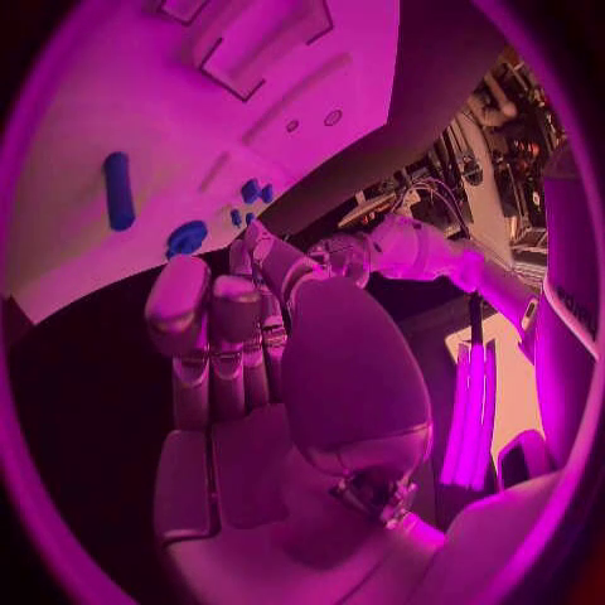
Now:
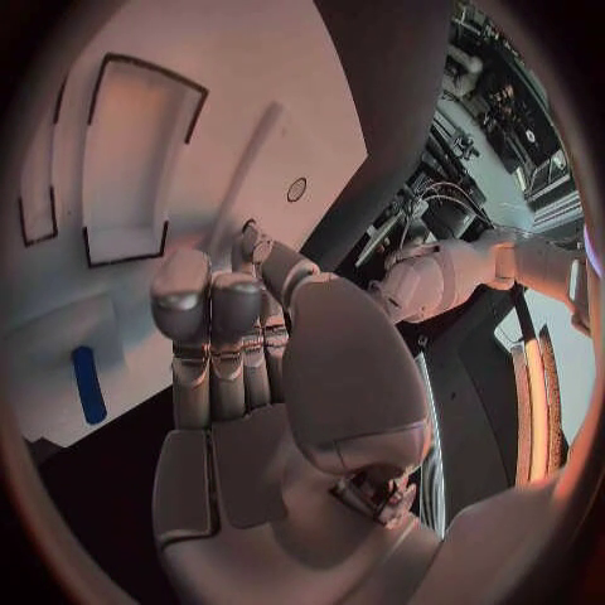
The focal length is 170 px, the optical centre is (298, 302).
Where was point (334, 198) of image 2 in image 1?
[350, 143]
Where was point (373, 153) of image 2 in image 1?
[391, 124]
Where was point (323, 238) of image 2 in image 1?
[327, 175]
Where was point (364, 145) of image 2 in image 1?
[388, 111]
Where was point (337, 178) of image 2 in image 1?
[359, 128]
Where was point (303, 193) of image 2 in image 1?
[334, 124]
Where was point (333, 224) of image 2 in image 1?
[339, 167]
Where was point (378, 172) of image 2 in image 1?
[389, 142]
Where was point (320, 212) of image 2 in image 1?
[337, 149]
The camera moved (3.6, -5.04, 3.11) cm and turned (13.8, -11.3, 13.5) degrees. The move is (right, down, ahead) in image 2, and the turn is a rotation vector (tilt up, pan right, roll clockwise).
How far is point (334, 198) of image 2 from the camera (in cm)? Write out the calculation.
Match in image 1: (350, 143)
Lens distortion: too large to triangulate
Depth ≈ 21.4 cm
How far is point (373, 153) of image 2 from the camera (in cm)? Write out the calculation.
Match in image 1: (391, 124)
Lens distortion: too large to triangulate
Depth ≈ 19.4 cm
